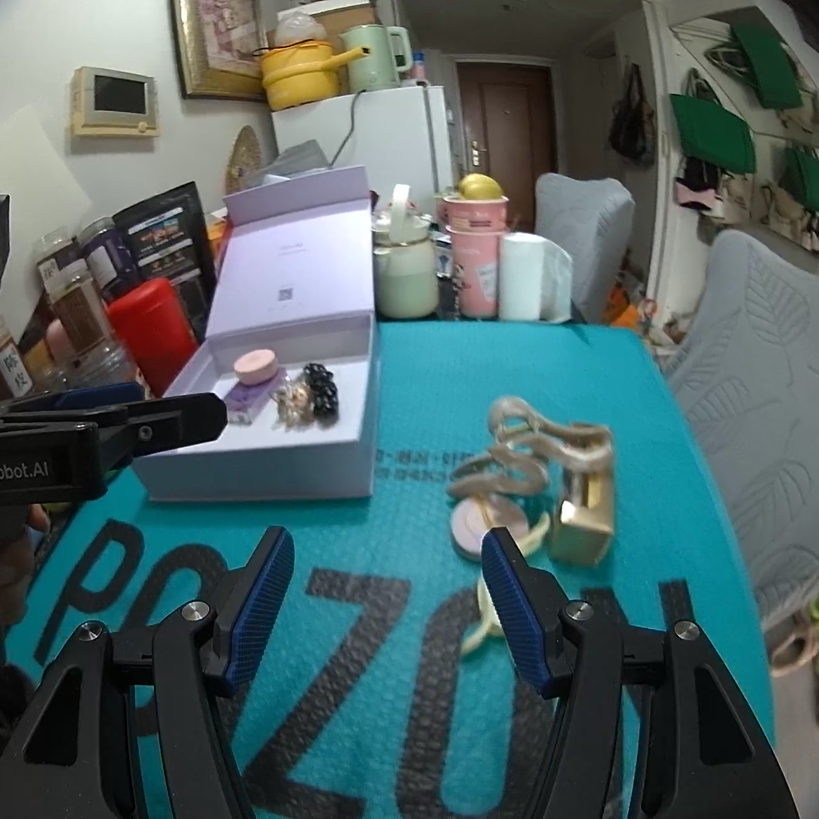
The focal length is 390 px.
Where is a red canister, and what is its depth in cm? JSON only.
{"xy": [148, 319], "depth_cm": 39.4}
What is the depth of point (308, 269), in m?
0.47
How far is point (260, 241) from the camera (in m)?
0.50
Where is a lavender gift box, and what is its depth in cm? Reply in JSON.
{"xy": [295, 285], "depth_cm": 45.8}
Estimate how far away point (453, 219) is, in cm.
45.2
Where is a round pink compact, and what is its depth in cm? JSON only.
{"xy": [257, 365], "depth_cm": 41.3}
